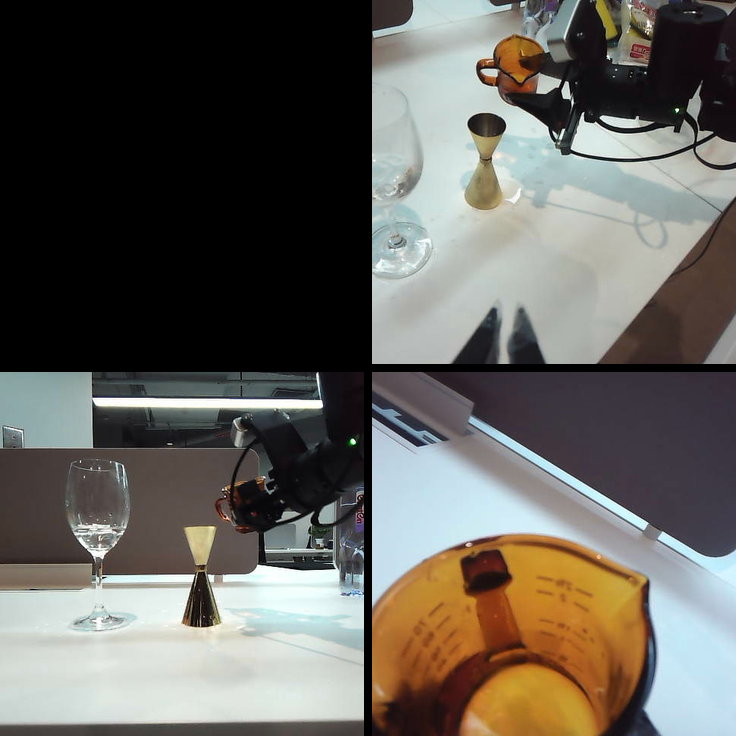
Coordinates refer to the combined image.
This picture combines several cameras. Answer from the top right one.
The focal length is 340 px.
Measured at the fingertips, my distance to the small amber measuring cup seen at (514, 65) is 344mm.
